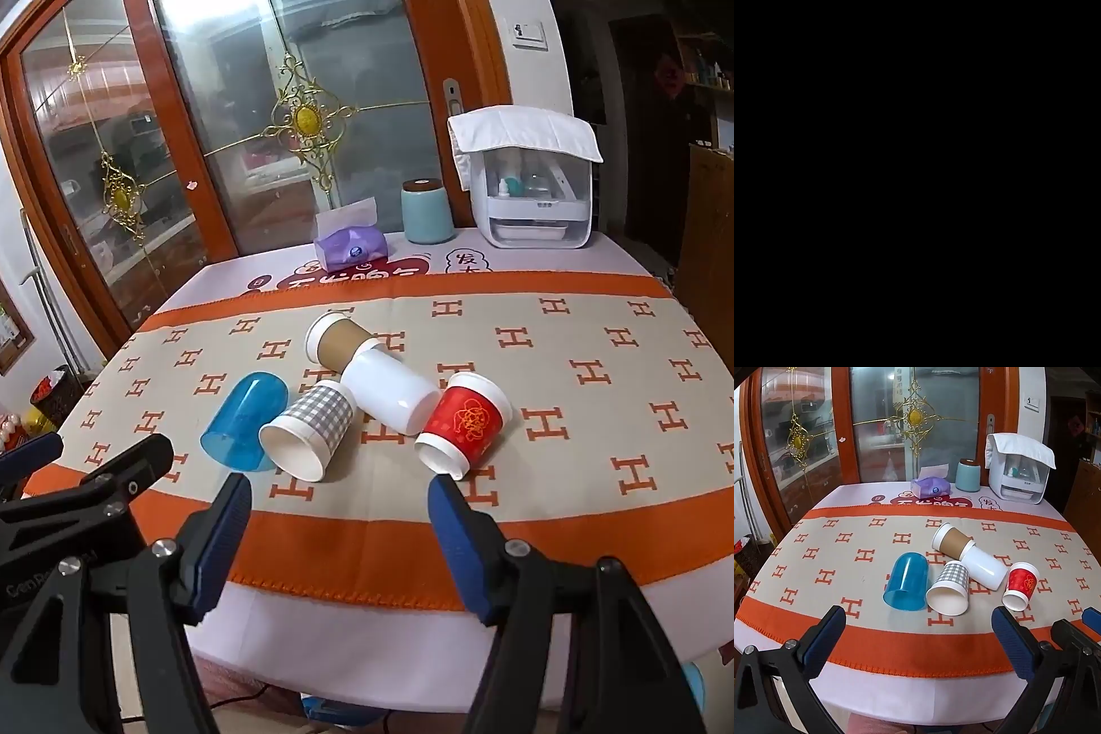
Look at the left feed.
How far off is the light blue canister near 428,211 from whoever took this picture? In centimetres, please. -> Its depth is about 66.5 cm.
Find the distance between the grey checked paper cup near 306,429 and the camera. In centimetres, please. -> 29.0 cm.
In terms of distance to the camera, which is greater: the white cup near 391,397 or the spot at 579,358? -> The more distant is the spot at 579,358.
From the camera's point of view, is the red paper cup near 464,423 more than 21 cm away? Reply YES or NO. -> YES
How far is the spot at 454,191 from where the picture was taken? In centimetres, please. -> It's roughly 73.1 cm from the lens.
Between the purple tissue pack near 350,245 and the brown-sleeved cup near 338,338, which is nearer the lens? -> The brown-sleeved cup is nearer.
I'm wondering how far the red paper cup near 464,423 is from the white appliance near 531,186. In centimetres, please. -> ~55.2 cm
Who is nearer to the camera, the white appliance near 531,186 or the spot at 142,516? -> The spot at 142,516 is the nearer one.
